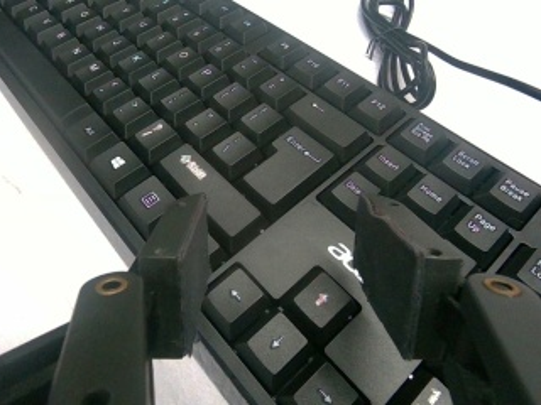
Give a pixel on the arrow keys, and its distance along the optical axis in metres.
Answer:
(274, 324), 0.110 metres

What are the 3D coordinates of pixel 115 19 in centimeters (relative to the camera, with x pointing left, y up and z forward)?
(8.5, 10.1, 19.6)

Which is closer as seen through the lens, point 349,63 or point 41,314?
point 41,314

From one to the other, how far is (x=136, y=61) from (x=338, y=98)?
99mm

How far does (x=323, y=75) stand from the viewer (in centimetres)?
17.0

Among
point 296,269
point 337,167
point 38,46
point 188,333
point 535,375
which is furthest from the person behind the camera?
point 38,46

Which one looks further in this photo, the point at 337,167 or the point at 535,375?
the point at 337,167

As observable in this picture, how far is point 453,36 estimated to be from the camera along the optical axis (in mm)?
230

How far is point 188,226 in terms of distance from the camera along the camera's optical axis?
0.083m

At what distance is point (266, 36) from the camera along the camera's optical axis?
0.623 feet

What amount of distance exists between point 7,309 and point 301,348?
0.352 ft

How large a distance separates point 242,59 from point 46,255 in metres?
0.123

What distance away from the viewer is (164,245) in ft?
0.245

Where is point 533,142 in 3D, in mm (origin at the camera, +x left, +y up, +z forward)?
(-125, 29, 181)

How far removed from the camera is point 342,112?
0.161 metres

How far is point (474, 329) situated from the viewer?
2.45 inches

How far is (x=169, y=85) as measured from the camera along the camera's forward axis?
16.6 cm

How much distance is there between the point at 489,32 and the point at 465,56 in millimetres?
31
